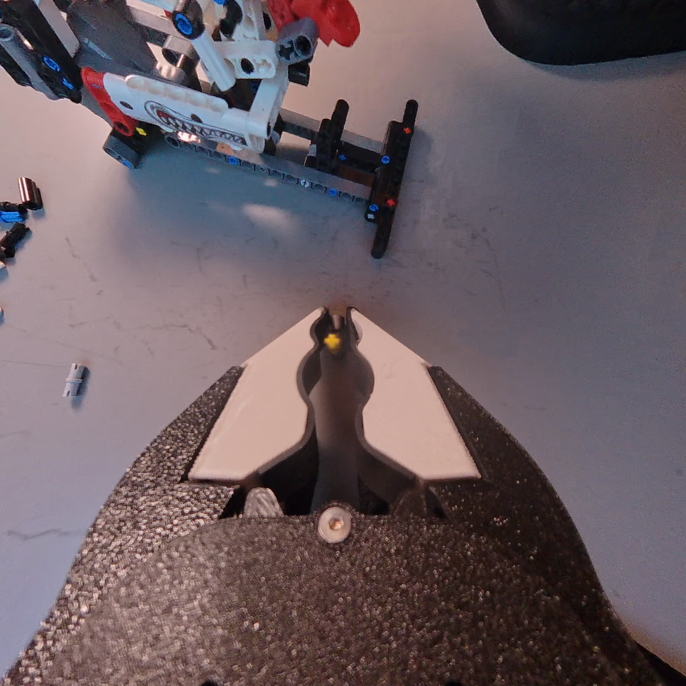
Question: closer to camera: the point at (295,318) or the model seen at (230,111)? Reply in plain English.
Answer: In the depth comparison of the point at (295,318) and the model seen at (230,111), the closer one is the model seen at (230,111).

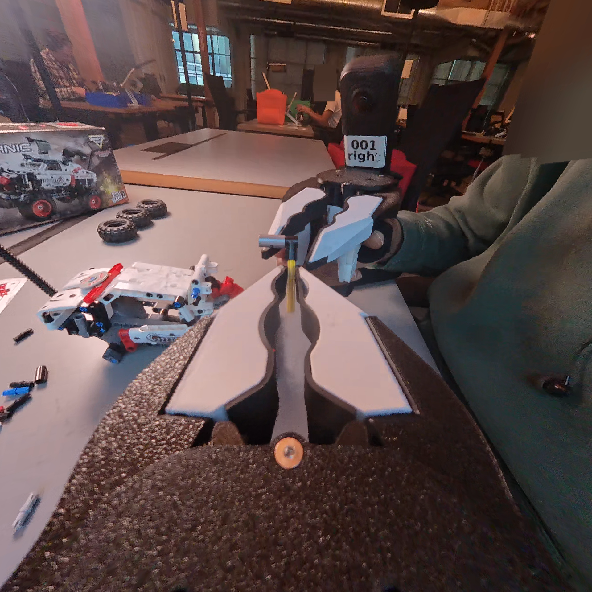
Question: closer to camera: the point at (204,481) or the grey sleeve seen at (272,240)? Reply in plain English.
Answer: In the depth comparison of the point at (204,481) and the grey sleeve seen at (272,240), the closer one is the point at (204,481).

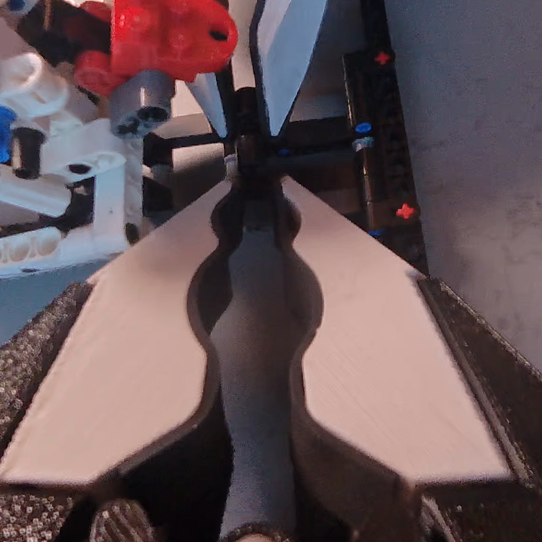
Question: closer to camera: the red studded plate seen at (172,35) or the point at (42,283)? Reply in plain English.
Answer: In the depth comparison of the red studded plate seen at (172,35) and the point at (42,283), the closer one is the red studded plate seen at (172,35).

